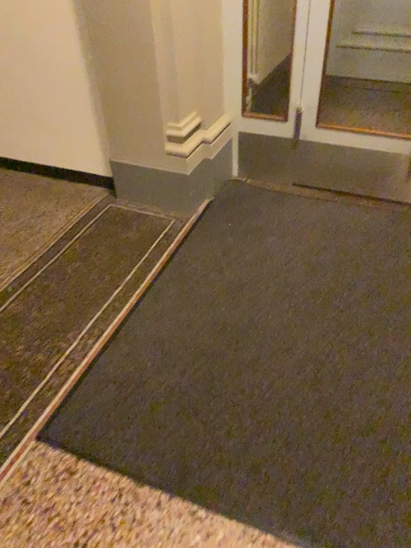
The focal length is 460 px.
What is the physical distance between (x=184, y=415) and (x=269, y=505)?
43 cm

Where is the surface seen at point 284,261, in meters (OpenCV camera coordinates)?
(0.42, -0.04, 2.39)

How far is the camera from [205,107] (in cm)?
265

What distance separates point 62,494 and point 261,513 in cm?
66

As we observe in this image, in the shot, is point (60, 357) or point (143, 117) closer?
point (60, 357)

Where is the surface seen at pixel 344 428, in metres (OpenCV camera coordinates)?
(0.51, 0.58, 1.65)

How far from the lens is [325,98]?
4.29m

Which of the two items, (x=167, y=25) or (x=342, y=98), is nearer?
(x=167, y=25)

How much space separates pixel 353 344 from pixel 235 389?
56 centimetres

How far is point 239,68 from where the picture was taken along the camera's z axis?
2697mm

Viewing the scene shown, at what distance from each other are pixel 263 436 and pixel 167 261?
1.10 m

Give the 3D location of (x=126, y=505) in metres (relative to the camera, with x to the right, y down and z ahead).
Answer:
(-0.25, 0.77, 1.48)

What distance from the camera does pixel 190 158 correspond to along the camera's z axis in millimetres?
2619

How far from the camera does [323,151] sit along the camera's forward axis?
2818 millimetres

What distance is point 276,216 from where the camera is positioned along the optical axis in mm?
2727

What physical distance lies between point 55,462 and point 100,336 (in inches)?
22.9

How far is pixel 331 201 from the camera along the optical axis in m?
2.84

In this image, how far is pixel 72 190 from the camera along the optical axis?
3.04 m

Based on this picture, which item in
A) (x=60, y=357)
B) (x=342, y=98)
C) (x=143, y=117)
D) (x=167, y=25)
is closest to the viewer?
(x=60, y=357)

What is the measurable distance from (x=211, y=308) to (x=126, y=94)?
124cm

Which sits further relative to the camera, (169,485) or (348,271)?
(348,271)

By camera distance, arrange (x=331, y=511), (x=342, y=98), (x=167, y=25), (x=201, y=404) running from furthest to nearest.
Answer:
(x=342, y=98) → (x=167, y=25) → (x=201, y=404) → (x=331, y=511)

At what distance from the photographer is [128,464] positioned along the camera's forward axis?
62.2 inches
